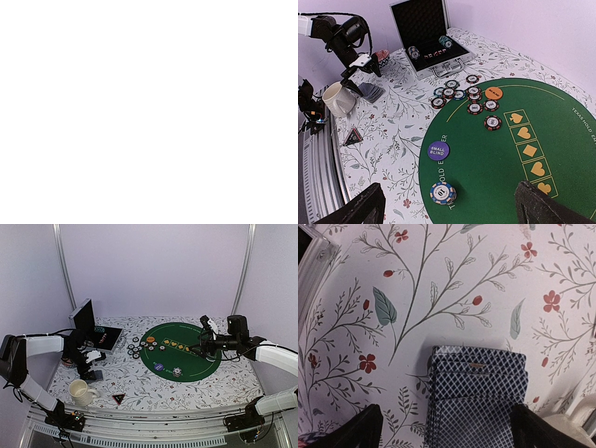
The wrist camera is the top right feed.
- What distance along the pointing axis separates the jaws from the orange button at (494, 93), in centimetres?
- 33.8 cm
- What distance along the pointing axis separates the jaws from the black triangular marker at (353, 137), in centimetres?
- 26.1 cm
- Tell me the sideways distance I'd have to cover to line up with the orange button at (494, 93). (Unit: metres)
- Right: 0.127 m
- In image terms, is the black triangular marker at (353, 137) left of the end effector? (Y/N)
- Y
